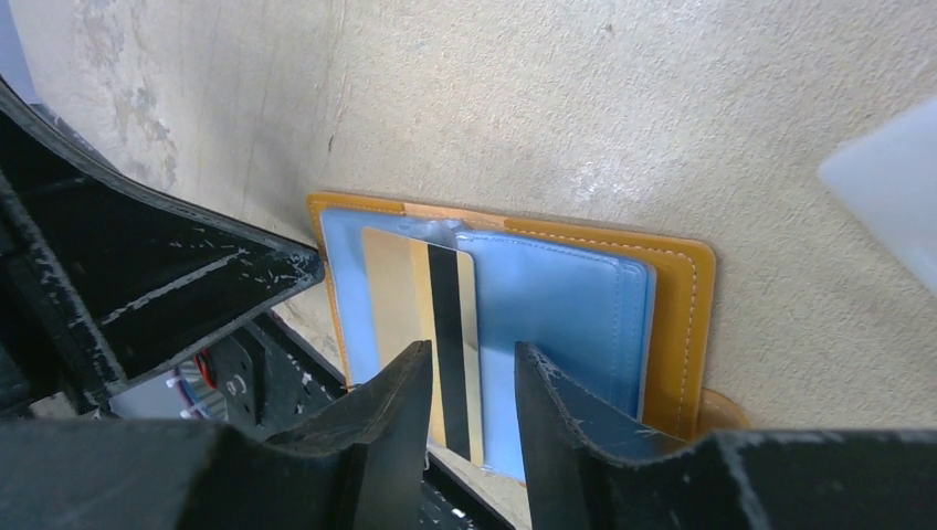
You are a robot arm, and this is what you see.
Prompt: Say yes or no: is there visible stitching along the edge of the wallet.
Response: Yes, there is stitching.

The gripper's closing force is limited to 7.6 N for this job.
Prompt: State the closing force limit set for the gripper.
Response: The closing force limit is 7.6 N.

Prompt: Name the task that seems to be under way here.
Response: The gripper seems to be putting a card into a wallet or taking it out.

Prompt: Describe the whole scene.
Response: Dark gripper fingers reach toward an open tan and blue wallet lying on a speckled, light-coloured surface. A gold card with a black stripe sits in the wallet. A large dark object is on the left, and part of a white object shows at the right edge.

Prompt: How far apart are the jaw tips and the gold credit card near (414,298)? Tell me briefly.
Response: Estimated at 1.4 in.

